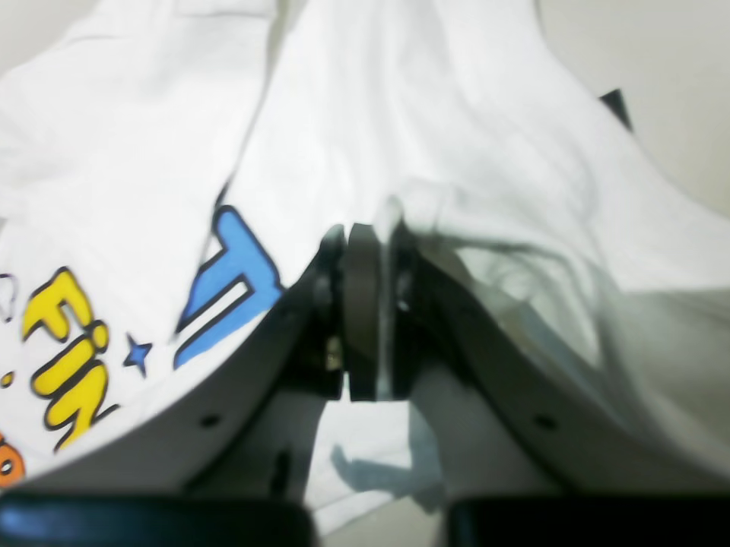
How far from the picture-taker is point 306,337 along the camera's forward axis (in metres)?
0.082

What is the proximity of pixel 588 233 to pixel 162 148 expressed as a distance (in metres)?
0.193

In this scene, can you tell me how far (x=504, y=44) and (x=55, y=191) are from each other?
0.246 metres

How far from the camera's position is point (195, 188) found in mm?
201

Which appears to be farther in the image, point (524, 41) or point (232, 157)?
point (232, 157)

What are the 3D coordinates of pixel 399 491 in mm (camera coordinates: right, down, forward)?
(14, 85, 162)

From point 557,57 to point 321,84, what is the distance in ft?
0.272

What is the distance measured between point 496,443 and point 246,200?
0.156 meters

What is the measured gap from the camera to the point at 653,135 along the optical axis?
120 mm

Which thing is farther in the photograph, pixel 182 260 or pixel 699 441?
pixel 182 260

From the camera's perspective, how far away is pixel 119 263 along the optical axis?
0.741ft

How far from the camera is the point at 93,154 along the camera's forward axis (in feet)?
0.756

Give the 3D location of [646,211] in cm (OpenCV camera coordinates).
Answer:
(7.8, -1.7, 10.9)

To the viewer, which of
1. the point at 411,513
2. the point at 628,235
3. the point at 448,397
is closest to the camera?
the point at 448,397

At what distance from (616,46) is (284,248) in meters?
0.137

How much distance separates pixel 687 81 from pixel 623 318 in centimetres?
7.5

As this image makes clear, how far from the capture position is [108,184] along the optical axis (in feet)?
0.746

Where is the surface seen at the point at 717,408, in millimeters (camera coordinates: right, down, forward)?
(93, 36, 102)

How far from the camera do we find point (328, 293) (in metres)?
0.096

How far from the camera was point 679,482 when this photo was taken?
0.046 metres

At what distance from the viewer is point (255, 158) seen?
183 mm

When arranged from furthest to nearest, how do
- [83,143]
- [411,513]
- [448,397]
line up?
[83,143]
[411,513]
[448,397]
